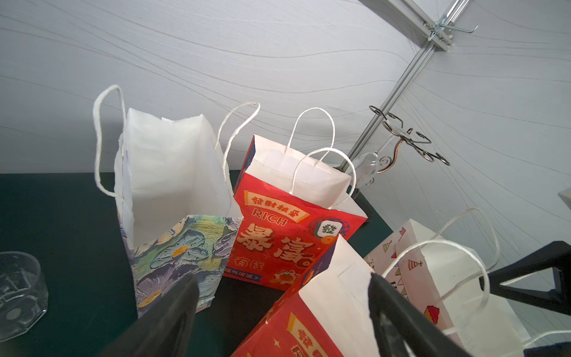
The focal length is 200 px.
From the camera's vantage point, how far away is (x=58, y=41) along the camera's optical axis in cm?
32.5

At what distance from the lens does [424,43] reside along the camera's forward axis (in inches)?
27.53

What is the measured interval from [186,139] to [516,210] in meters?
0.859

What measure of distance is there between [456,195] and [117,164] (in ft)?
2.902

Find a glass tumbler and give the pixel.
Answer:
[18,290]

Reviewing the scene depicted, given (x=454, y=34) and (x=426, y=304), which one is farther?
(x=454, y=34)

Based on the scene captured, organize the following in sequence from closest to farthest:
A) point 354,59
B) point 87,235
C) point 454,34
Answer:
1. point 87,235
2. point 354,59
3. point 454,34

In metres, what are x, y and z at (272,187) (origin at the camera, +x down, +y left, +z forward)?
(0.020, 0.014, 0.280)

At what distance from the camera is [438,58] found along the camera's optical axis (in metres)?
0.701

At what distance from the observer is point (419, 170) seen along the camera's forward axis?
75.2cm

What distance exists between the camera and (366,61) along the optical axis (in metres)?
0.643

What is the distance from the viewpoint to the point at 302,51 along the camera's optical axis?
1.721 ft

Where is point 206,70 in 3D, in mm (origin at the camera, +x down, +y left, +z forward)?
(-216, 171, 454)

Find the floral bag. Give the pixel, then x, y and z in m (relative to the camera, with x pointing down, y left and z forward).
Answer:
(172,198), at (0.049, 0.220, 0.403)

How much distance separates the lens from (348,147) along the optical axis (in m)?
0.940

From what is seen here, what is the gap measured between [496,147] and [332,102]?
1.623 feet

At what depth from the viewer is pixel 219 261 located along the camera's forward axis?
273mm

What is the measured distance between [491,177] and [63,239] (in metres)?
1.059

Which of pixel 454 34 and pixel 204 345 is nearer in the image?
pixel 204 345
